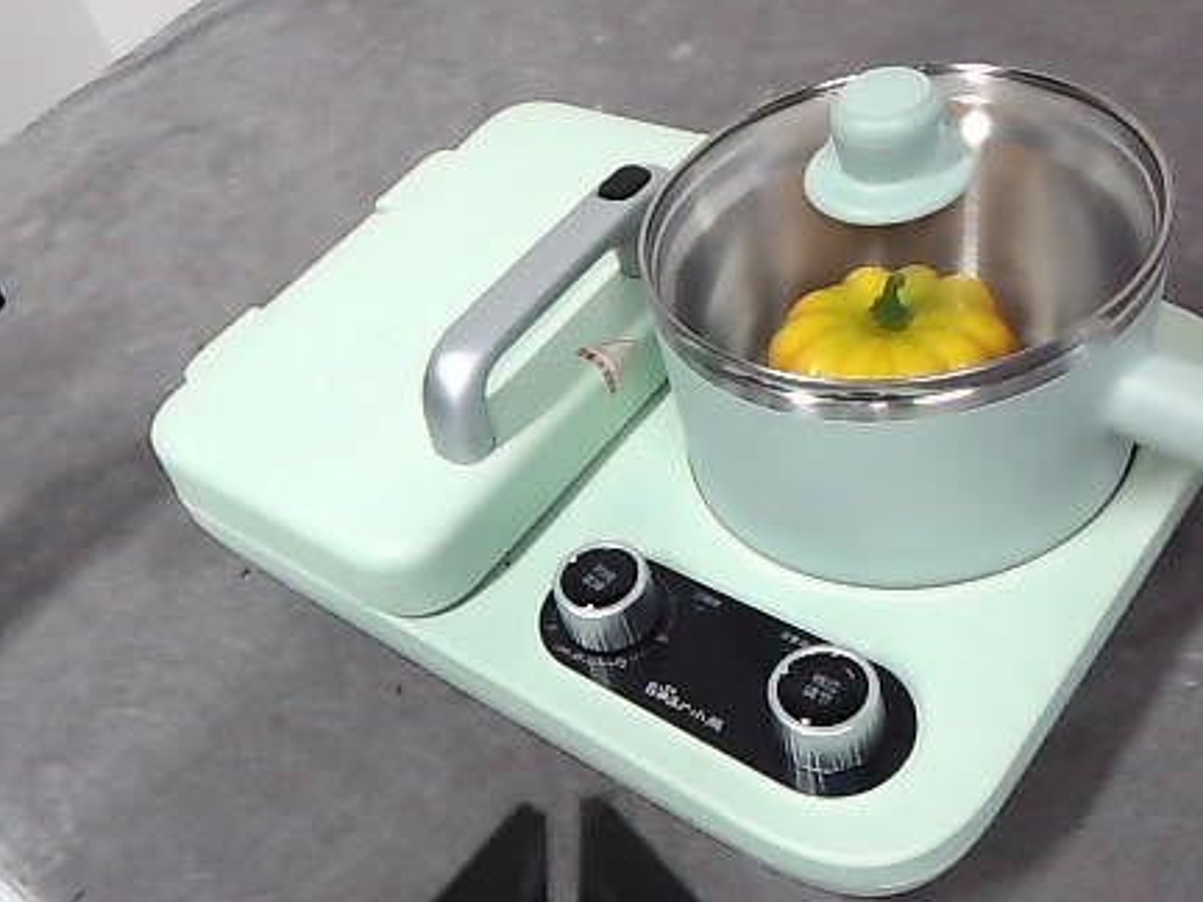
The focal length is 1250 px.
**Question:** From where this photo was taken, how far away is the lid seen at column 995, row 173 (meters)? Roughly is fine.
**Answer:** Approximately 0.41 m

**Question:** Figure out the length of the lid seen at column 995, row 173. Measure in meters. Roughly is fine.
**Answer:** Approximately 0.15 m

